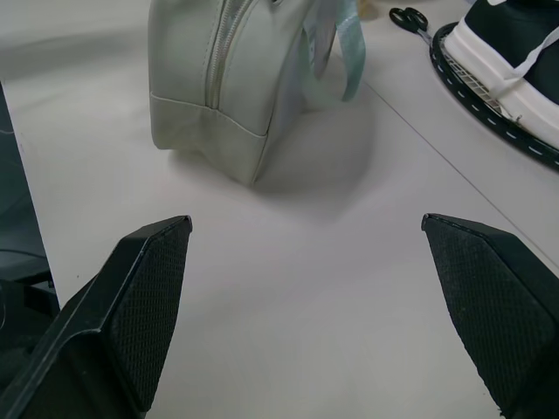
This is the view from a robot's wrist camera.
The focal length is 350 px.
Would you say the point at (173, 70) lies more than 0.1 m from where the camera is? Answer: yes
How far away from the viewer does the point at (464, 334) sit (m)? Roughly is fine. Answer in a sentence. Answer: The camera is separated from the point at (464, 334) by 0.08 m.
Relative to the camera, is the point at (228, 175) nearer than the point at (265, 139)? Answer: no
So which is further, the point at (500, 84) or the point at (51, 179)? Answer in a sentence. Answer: Of the point at (500, 84) and the point at (51, 179), the more distant from the viewpoint is the point at (500, 84).
